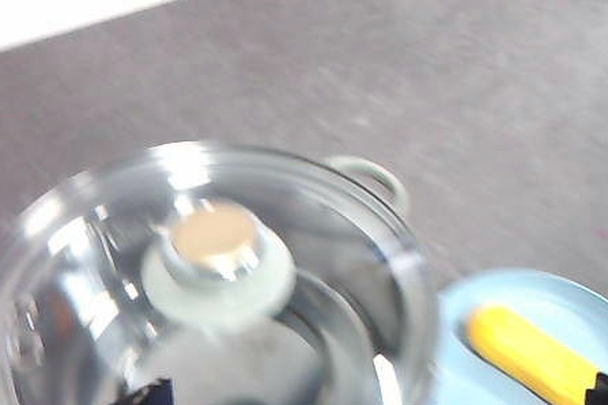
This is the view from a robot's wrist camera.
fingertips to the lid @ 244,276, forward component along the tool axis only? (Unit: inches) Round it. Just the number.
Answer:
6
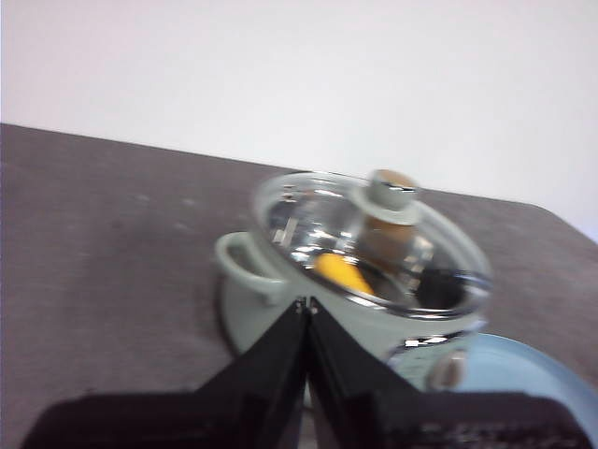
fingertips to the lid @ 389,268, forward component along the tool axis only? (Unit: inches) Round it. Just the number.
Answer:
12
